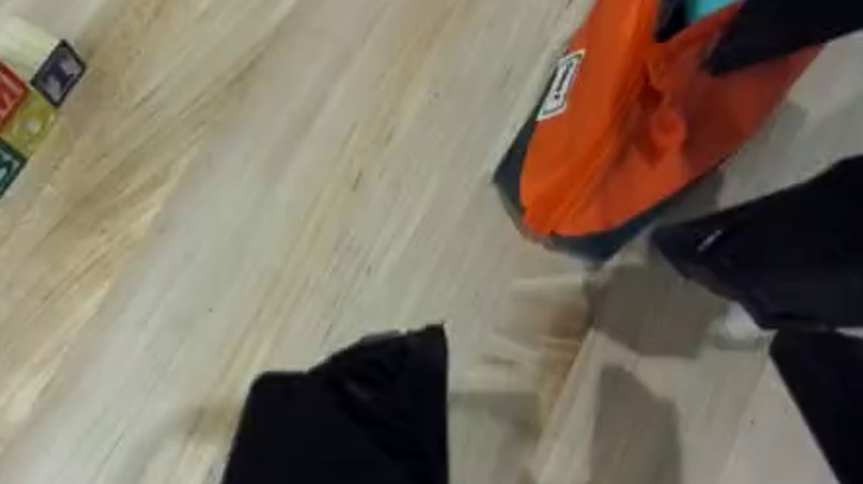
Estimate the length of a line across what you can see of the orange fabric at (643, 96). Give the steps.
Physical size ≈ 12.1 cm
Edges: (537, 232), (706, 17)
Size in pixels = √((706 - 537)² + (232 - 17)²) = 273 px
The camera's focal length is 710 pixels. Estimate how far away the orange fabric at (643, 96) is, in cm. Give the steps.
Distance = focal length × physical size / size in pixels = 710 × 12.1 / 273 = 31.5 cm
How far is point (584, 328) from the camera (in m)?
0.373
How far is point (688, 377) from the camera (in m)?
0.371
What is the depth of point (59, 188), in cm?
37.1
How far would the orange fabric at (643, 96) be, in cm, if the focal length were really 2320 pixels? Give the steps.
Distance = focal length × physical size / size in pixels = 2320 × 12.1 / 273 = 102.8 cm
